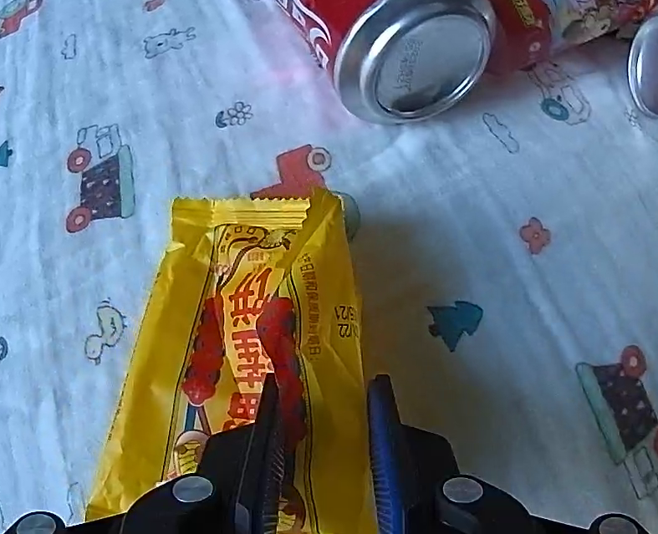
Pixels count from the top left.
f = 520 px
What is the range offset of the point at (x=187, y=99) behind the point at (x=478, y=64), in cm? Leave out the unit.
3.1
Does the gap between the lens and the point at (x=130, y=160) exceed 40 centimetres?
No.
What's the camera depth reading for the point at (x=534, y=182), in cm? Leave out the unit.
18.3
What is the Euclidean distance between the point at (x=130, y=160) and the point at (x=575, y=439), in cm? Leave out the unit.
18.6
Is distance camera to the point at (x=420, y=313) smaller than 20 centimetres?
Yes.
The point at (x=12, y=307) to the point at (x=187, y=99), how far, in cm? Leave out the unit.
10.9
